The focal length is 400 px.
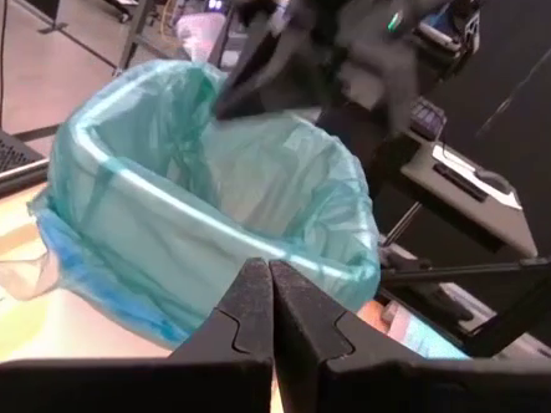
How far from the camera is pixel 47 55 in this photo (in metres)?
2.543

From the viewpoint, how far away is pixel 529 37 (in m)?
2.153

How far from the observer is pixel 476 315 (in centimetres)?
80.9

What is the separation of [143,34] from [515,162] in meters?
2.434

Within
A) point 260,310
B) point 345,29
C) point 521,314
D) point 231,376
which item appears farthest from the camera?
point 521,314

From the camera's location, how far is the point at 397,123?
0.247 m

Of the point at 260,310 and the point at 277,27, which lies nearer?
the point at 260,310

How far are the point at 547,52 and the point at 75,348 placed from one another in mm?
2504

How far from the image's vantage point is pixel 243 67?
0.287m

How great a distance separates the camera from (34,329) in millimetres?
390

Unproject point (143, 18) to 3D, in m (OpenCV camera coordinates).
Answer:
(-0.859, -1.224, 2.542)

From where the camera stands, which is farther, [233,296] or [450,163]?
[450,163]

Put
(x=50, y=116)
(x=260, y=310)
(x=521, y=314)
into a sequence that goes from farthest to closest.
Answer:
1. (x=50, y=116)
2. (x=521, y=314)
3. (x=260, y=310)

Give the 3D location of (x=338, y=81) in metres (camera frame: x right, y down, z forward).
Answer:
(0.039, -0.078, 0.259)

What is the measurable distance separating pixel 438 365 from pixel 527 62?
2.596 m

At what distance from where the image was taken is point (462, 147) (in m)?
2.389

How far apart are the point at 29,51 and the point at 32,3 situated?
2.460ft

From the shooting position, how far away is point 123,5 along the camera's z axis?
3.549 metres

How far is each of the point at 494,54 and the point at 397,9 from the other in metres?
2.300

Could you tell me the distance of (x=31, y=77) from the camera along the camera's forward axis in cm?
222.3

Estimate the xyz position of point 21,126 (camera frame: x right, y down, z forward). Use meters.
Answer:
(-1.239, -0.393, 1.845)

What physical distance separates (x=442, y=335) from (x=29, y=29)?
3.191m

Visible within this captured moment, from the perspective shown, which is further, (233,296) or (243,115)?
(243,115)
